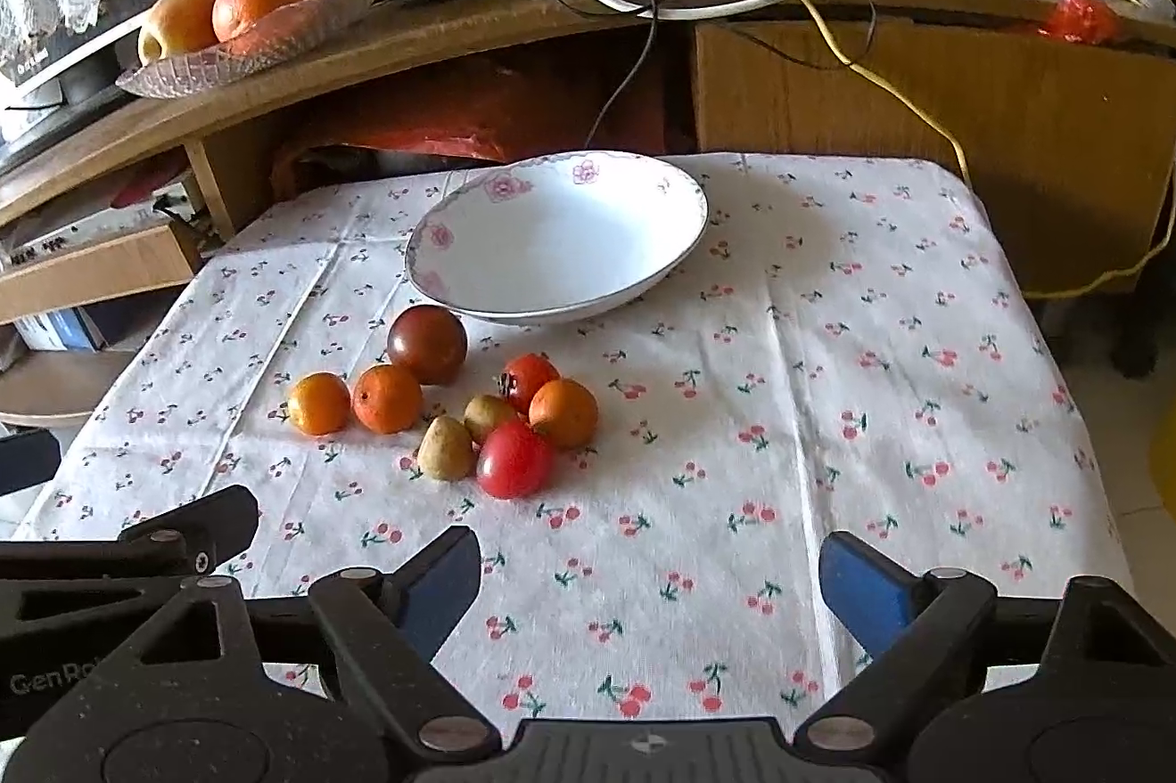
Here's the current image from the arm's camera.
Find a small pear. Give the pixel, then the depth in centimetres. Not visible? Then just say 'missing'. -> 446,450, 28 centimetres
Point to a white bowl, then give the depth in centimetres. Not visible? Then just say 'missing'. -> 560,237, 41 centimetres
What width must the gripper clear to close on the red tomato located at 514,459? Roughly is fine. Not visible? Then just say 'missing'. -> About 3 centimetres, judging by the image.
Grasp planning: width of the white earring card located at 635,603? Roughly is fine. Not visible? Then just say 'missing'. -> missing
